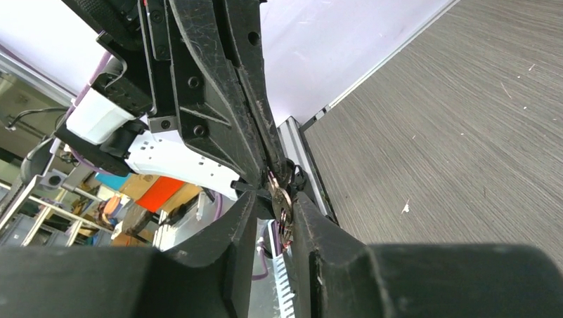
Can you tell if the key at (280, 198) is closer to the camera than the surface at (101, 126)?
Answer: yes
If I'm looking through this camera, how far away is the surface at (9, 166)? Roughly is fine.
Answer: 142 inches
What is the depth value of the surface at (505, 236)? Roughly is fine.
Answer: 12 inches
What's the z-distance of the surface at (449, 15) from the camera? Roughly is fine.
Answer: 23 inches
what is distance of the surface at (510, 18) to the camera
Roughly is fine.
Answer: 18 inches
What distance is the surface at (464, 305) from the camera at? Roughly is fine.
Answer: 1 inch
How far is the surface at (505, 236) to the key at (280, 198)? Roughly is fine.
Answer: 12 inches
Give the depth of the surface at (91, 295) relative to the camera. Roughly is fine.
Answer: 1 inch
